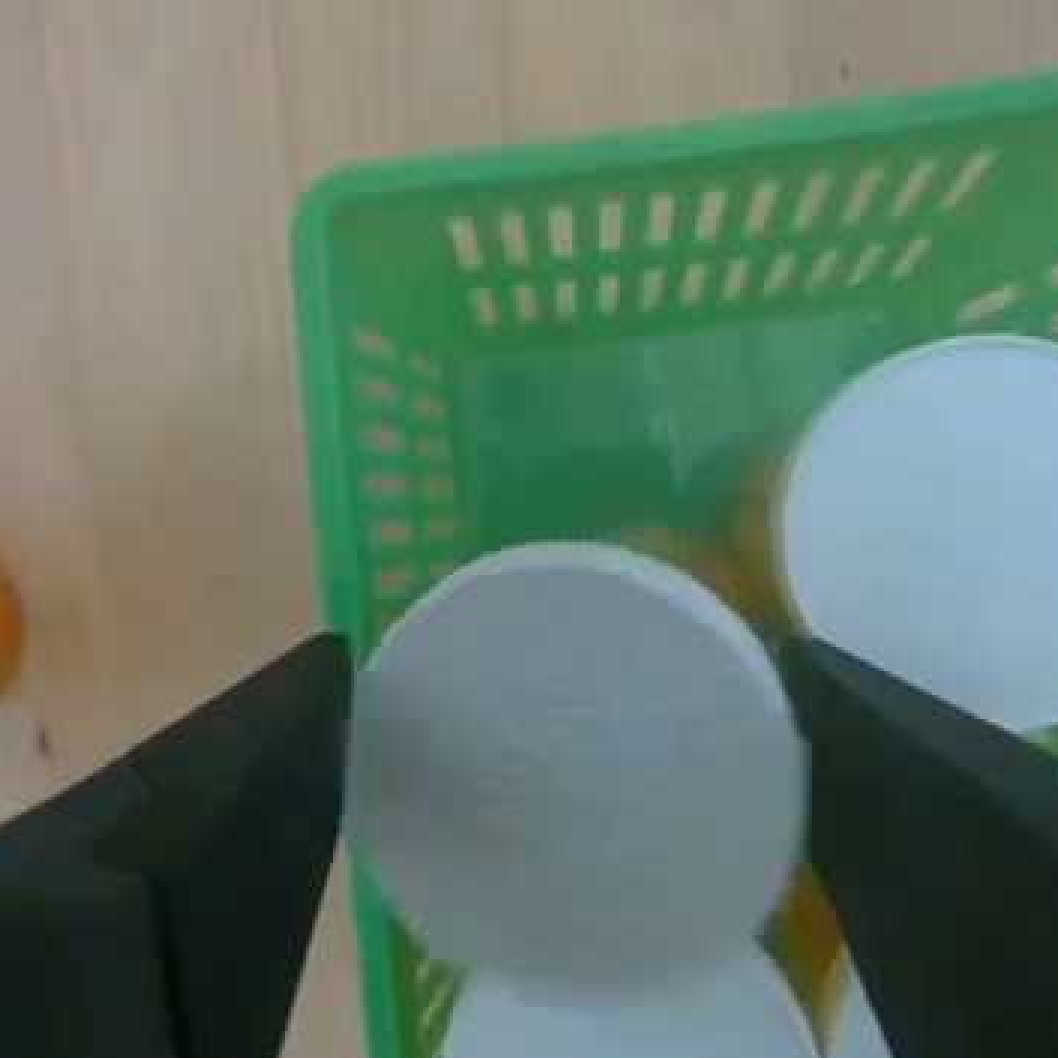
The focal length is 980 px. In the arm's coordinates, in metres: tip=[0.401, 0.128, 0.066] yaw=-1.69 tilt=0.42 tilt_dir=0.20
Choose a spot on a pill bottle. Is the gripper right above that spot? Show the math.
Pill bottle: at (573, 750)
Going straight down, the gripper lands at: (572, 706)
Error right in the image ≈ 0.001 m
Error up in the image ≈ -0.001 m
Image right, in the arm's axes = (cos(yaw), sin(yaw)) = (cos(-1.69), sin(-1.69)) = (-0.119, -0.993)
Image up, in the arm's axes = (-sin(yaw), cos(yaw)) = (0.993, -0.119)
Move = error right × image right + error up × image up = 0.001 × (-0.119, -0.993) + (-0.001) × (0.993, -0.119) = (-0.001, -0.001) m
Goal = tip + move = (0.401, 0.128) + (-0.001, -0.001) = (0.400, 0.127) m
Distance to move = √((-0.001)² + (-0.001)²) = 0.001 m
Lined up (within 0.02 m)? 0.001 < 0.02, so yes
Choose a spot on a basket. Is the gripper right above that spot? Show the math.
Basket: at (418, 271)
Going straight down, the gripper lands at: (572, 706)
Error right in the image ≈ -0.023 m
Error up in the image ≈ 0.060 m
Image right, in the arm's axes = (cos(yaw), sin(yaw)) = (cos(-1.69), sin(-1.69)) = (-0.119, -0.993)
Image up, in the arm's axes = (-sin(yaw), cos(yaw)) = (0.993, -0.119)
Move = error right × image right + error up × image up = -0.023 × (-0.119, -0.993) + 0.060 × (0.993, -0.119) = (0.062, 0.016) m
Goal = tip + move = (0.401, 0.128) + (0.062, 0.016) = (0.463, 0.144) m
Distance to move = √(0.062² + 0.016²) = 0.064 m
Lined up (within 0.02 m)? 0.064 ≥ 0.02, so no
